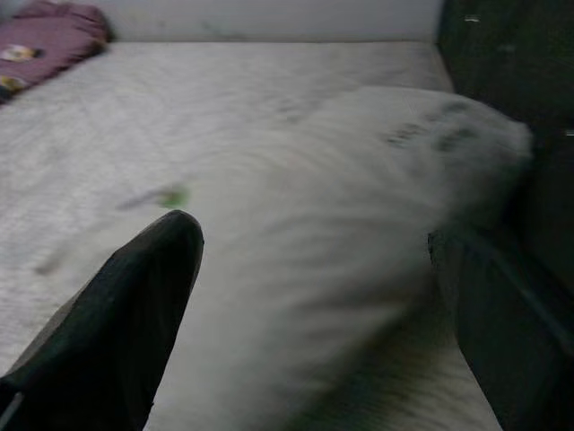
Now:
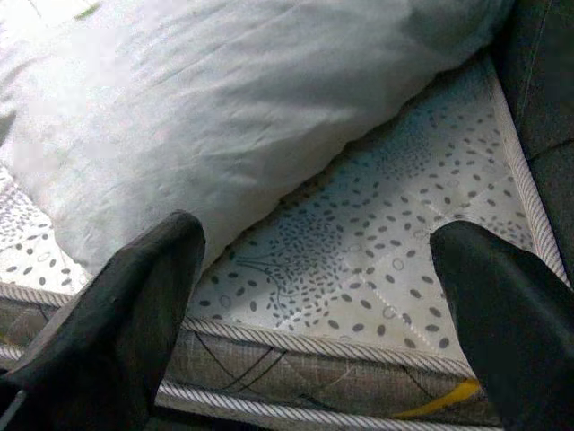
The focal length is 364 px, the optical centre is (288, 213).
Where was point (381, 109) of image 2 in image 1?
[420, 291]
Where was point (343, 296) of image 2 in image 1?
out of view
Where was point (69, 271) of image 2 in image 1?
out of view
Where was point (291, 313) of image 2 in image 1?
out of view
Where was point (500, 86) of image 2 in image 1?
hidden
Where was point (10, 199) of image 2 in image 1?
hidden
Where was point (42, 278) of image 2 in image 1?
out of view
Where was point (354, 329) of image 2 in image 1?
out of view
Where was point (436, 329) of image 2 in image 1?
out of view
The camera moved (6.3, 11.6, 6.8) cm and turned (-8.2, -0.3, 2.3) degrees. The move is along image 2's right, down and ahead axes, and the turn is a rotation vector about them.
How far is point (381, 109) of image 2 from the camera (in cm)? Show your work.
Match in image 1: (420, 291)
Lens distortion: small
Without the rotation = (420, 291) rotated by (8.2, 0.3, -2.3) degrees = (422, 233)
Parallax in y = 233 - 109 = 124 px
Pixels from centre = 233 - 213 = 20 px
Depth = (focal length * move down - pixels from centre * move ahead) / parallax = (364 * 11.6 - 20 * 6.8) / 124 = (4222.4 - 136) / 124 = 4086.4 / 124 = 33.0 cm
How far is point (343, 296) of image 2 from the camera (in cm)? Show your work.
Match in image 1: out of view, so can't triangulate
Depth by eye: about 27.1 cm
